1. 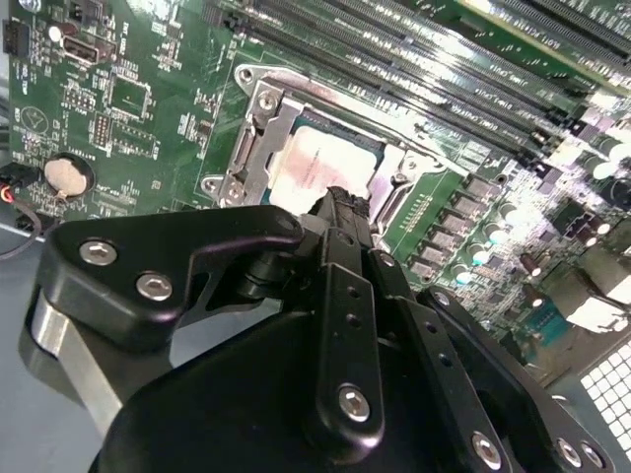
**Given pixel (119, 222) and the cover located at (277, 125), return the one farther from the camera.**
cover located at (277, 125)

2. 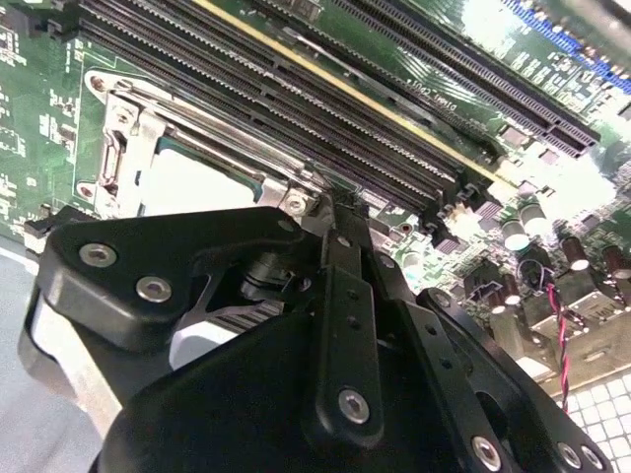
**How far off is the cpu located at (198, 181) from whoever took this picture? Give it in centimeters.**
15.0

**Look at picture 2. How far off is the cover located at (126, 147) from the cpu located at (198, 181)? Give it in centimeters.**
3.1

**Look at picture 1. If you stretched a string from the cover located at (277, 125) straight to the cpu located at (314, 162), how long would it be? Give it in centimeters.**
2.3

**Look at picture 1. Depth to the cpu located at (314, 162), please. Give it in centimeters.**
17.6

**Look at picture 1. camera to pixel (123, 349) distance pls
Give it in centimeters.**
6.7

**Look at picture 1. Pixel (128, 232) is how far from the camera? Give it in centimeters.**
7.7

